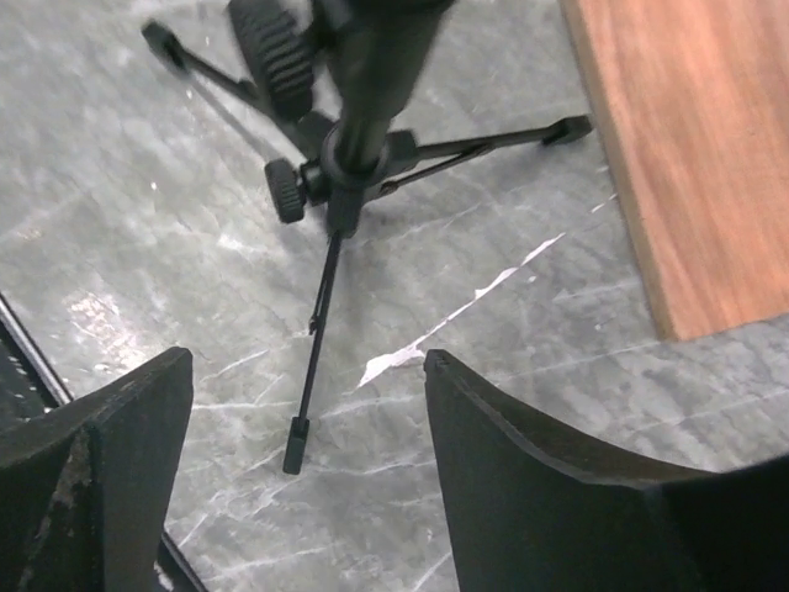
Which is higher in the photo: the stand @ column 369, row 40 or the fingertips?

the stand @ column 369, row 40

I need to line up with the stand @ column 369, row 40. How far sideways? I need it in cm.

1.3 cm to the right

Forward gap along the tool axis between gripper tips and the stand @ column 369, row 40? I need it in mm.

7 mm

